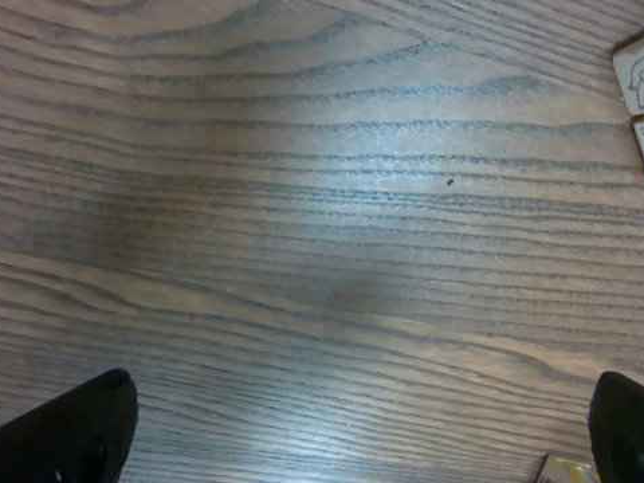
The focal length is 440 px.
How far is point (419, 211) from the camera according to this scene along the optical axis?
0.191 m

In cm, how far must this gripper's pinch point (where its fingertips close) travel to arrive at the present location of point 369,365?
10.9

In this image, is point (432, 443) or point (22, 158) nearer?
point (22, 158)

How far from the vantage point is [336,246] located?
0.190 m

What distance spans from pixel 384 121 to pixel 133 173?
0.104 metres

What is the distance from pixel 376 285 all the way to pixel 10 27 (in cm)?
17.0

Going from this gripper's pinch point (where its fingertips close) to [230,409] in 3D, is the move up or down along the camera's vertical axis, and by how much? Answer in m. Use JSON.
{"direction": "down", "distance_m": 0.041}

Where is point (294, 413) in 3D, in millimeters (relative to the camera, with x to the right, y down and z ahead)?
(-12, 79, 201)

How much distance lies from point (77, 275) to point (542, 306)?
0.207 meters

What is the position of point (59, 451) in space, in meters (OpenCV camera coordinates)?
(-0.037, 0.030, 0.064)

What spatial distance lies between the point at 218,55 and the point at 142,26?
29 millimetres

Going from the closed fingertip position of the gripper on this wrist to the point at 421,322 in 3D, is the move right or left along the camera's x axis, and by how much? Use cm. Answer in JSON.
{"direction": "right", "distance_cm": 4.0}

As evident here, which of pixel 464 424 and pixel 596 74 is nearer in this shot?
pixel 596 74

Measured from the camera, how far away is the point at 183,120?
17.7 centimetres

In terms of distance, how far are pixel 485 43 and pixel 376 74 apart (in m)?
0.050

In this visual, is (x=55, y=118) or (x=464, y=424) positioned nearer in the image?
(x=55, y=118)

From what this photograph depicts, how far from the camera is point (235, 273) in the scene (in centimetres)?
18.8

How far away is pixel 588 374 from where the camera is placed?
212mm

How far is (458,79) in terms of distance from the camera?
183 mm

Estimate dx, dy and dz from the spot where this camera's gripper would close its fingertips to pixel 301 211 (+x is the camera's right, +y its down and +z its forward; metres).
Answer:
(-0.015, -0.047, 0.092)

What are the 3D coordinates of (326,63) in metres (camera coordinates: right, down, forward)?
(0.002, -0.072, 0.178)

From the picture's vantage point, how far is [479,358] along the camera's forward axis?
8.07 inches

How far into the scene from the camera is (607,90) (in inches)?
7.44

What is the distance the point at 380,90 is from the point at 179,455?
0.183 meters

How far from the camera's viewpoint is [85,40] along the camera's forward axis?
0.169 metres
